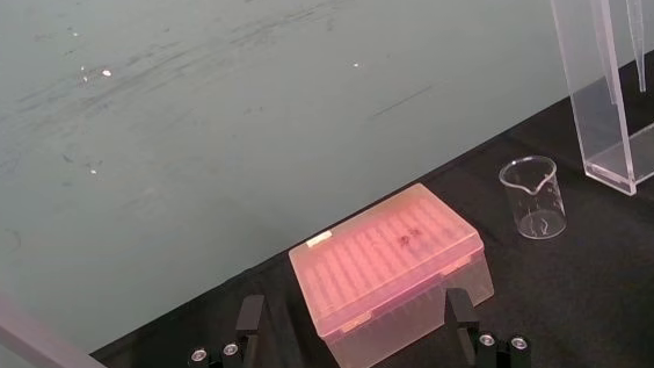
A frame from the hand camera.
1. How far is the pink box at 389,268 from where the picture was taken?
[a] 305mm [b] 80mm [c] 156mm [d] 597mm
a
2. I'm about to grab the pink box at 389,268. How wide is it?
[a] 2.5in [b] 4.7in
b
